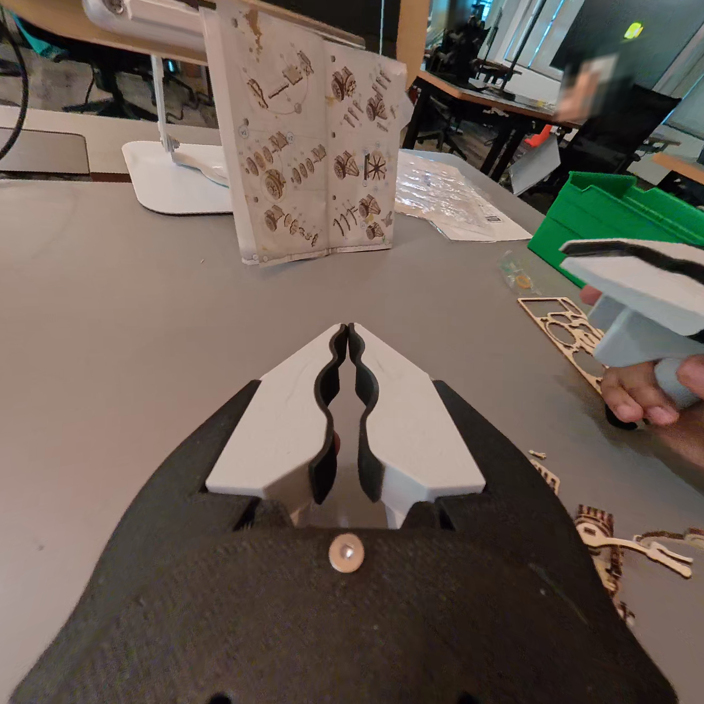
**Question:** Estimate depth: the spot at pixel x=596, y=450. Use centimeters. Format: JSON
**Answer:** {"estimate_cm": 23.3}

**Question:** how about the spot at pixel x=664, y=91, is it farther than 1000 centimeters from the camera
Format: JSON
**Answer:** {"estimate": false}

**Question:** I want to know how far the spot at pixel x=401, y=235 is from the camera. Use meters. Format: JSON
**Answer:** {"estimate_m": 0.381}

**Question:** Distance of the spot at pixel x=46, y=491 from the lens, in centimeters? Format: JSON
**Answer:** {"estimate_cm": 13.7}

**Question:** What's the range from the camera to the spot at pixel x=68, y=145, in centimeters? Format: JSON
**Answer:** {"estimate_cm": 32.4}

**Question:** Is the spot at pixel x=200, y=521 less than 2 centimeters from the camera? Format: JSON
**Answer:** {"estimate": false}

